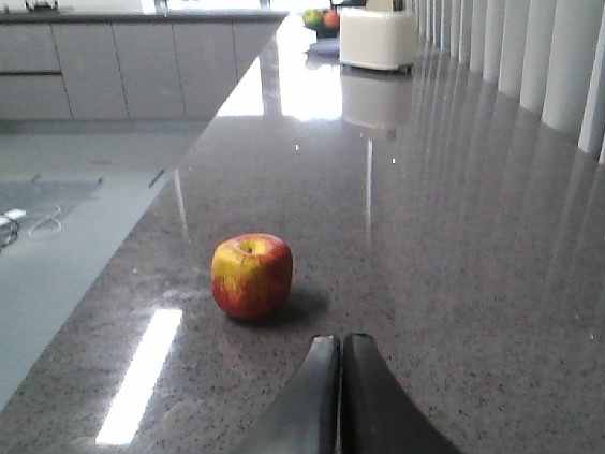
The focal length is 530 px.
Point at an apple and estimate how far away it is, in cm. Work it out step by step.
Location: (251, 263)
Opposite edges: (252, 233), (252, 318)
Apparent span = 318 - 233 = 85 px
Physical span ≈ 7.6 cm
Depth = focal length · physical span / apparent span = 530 · 7.6 / 85 = 47.4 cm
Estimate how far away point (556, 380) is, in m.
0.407
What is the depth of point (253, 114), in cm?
119.4
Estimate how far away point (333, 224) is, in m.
0.652
